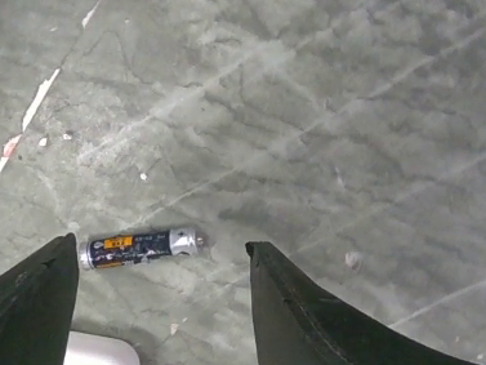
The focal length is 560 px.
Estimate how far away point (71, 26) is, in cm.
17.7
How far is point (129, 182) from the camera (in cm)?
19.0
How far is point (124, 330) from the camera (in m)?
0.209
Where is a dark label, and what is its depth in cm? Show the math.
Location: (117, 250)
Edges: (89, 255), (169, 243)
Apparent size = √((169 − 89)² + (255 − 243)²) = 81 px
Actual size ≈ 2.8 cm
Depth = focal length × actual size ÷ apparent size = 560 × 2.8 ÷ 81 = 19.4 cm
